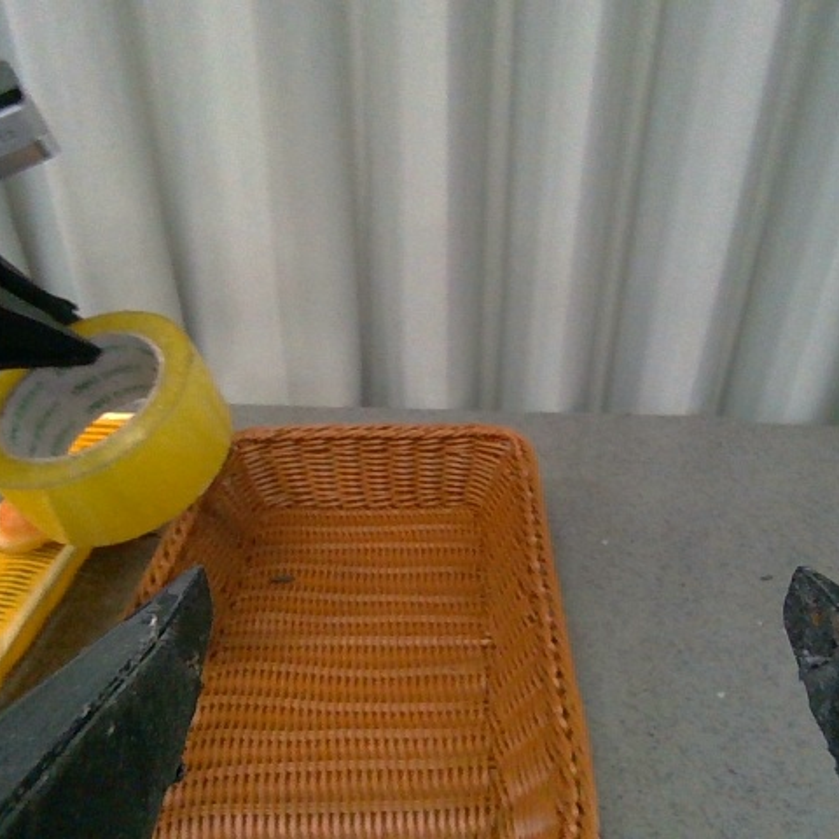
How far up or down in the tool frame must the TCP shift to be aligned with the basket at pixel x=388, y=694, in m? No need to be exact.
down 0.26 metres
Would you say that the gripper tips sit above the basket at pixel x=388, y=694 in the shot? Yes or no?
yes
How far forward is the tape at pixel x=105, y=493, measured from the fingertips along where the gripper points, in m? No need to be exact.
0.17 metres
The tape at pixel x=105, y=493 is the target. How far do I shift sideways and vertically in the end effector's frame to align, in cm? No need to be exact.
left 15 centimetres and down 10 centimetres
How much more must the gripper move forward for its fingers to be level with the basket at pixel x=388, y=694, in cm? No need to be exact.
19 centimetres
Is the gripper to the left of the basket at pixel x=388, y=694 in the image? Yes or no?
no
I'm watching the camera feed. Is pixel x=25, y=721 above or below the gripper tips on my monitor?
below
